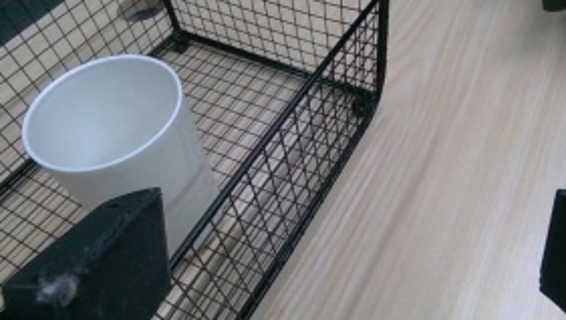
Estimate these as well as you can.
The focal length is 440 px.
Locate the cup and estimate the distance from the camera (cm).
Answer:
(117, 143), 25.8 cm
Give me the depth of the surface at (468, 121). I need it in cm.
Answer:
31.9 cm
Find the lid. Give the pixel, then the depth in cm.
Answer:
not visible
